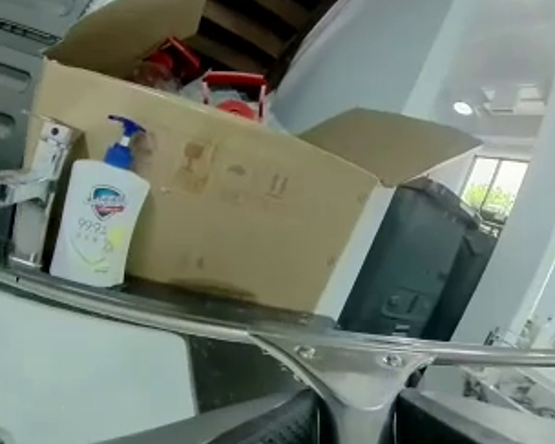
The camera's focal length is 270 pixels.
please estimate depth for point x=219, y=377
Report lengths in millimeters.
Roughly 274 millimeters from the viewpoint.
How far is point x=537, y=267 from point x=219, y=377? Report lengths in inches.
Just about 53.2 inches.
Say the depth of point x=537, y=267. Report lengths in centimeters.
The depth is 86.9 centimeters.
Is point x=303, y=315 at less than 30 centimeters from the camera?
No.
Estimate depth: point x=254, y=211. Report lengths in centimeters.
43.2 centimeters, roughly.
